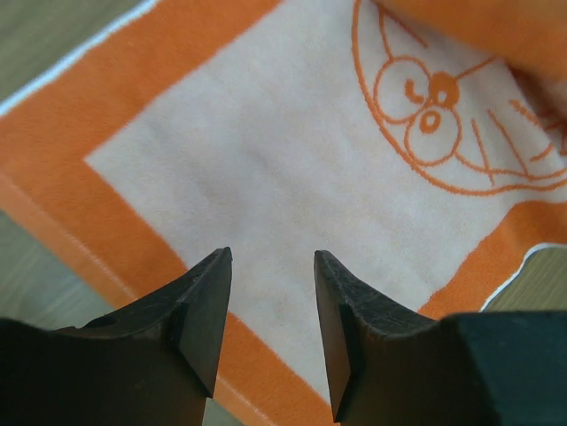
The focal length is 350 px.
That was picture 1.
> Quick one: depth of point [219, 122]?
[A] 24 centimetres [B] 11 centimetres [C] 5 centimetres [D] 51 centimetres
A
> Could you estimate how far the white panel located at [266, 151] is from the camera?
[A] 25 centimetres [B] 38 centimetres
A
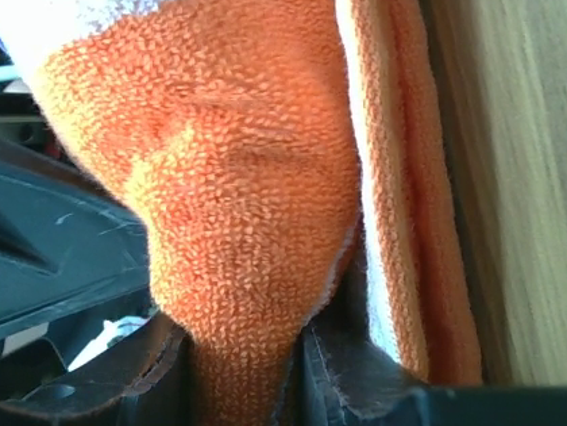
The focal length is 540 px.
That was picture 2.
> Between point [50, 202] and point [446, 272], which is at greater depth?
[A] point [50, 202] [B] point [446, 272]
A
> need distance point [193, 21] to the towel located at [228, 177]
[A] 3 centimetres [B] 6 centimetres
A
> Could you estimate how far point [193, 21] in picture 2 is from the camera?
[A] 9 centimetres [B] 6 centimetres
A
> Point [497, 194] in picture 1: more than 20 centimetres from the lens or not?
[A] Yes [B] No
A
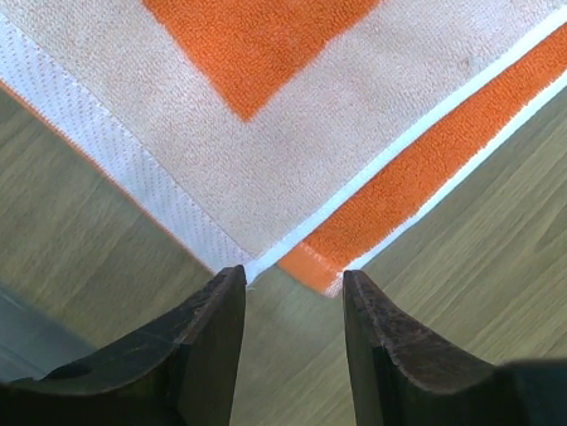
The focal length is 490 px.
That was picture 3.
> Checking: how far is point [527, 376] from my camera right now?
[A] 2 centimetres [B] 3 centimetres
B
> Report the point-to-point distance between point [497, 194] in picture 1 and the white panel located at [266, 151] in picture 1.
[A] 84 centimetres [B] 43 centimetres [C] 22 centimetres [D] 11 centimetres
C
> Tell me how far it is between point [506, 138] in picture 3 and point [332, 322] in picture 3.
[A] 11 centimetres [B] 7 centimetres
A
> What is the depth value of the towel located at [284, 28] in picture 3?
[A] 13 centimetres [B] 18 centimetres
B
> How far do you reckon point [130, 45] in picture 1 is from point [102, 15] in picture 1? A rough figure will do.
2 centimetres
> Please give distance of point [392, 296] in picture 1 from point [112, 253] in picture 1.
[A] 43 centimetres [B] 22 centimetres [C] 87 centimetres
B
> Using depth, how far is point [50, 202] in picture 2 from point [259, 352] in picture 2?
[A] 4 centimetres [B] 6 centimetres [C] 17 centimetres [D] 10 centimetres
B
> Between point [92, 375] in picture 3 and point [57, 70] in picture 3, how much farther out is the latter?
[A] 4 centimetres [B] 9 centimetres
B
